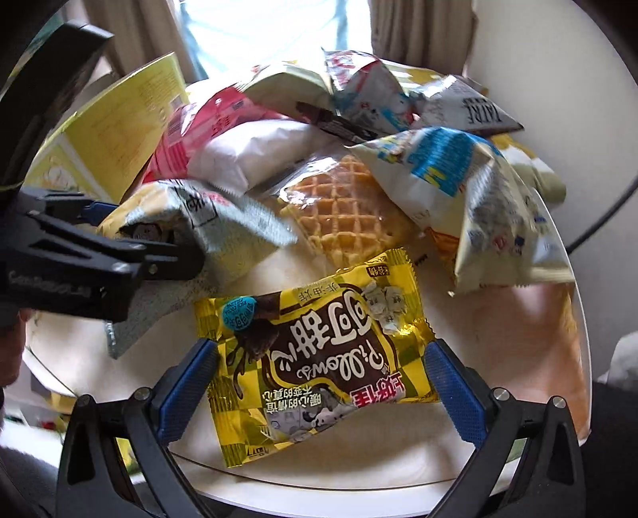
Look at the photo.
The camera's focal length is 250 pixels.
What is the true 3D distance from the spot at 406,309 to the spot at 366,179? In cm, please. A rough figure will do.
10 cm

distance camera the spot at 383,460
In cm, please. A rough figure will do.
10 cm

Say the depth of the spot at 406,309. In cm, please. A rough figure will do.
12 cm

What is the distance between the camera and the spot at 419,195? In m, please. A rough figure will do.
0.13 m

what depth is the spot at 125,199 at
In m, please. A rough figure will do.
0.24 m

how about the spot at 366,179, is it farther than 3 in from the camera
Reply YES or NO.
YES

